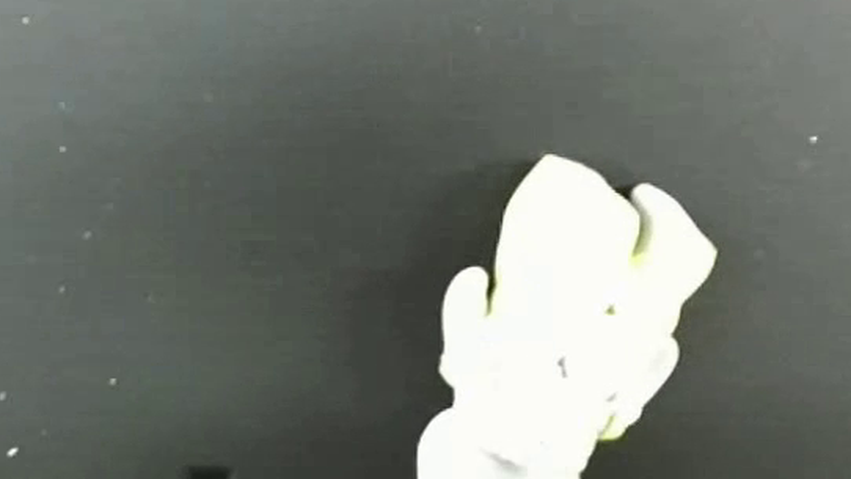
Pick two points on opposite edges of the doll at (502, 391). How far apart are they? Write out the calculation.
Real size ≈ 4.0 cm
Edges: (438, 367), (620, 436)
Size in pixels = √((620 − 438)² + (436 − 367)²) = 195 px
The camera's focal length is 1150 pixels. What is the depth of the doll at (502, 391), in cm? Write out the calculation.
Depth = focal length × real size ÷ size in pixels = 1150 × 4.0 ÷ 195 = 23.6 cm
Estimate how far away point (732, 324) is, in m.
0.238
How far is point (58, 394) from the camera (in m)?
0.246
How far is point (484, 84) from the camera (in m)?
0.219
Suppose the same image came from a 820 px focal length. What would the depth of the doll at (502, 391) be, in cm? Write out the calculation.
Depth = focal length × real size ÷ size in pixels = 820 × 4.0 ÷ 195 = 16.8 cm
